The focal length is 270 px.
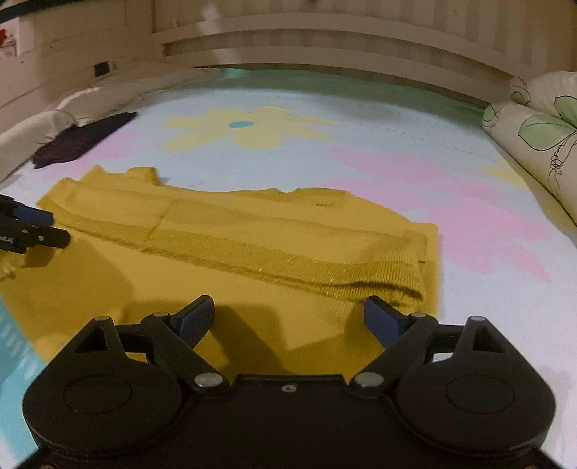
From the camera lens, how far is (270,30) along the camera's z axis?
0.816 m

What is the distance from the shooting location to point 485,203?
0.859 ft

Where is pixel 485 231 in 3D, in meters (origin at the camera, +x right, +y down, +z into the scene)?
(0.195, -0.004, 0.221)

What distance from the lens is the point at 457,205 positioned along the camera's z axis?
0.836 ft

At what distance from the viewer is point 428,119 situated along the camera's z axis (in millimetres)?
530

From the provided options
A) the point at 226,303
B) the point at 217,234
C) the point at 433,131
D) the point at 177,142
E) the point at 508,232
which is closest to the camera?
the point at 226,303

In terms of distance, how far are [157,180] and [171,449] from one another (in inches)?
12.26

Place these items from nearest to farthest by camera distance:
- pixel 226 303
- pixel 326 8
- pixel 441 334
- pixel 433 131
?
pixel 441 334 < pixel 226 303 < pixel 433 131 < pixel 326 8

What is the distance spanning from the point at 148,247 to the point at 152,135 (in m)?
0.347

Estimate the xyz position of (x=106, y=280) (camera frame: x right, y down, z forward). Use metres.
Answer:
(-0.127, 0.031, 0.158)

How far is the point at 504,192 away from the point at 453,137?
0.212 metres

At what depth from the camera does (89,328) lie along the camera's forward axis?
0.235ft

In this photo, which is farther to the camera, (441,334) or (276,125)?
(276,125)

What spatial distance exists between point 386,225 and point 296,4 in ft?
3.231

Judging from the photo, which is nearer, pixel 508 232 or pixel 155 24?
pixel 508 232

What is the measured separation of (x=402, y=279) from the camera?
0.474 ft

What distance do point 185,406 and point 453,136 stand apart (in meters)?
0.584

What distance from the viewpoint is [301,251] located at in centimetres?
17.3

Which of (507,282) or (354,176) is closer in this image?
(507,282)

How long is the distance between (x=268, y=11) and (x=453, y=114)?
2.471ft

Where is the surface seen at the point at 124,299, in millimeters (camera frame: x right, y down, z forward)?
(-103, 40, 146)

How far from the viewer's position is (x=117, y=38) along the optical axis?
2.487ft

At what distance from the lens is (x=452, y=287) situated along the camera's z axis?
0.559ft
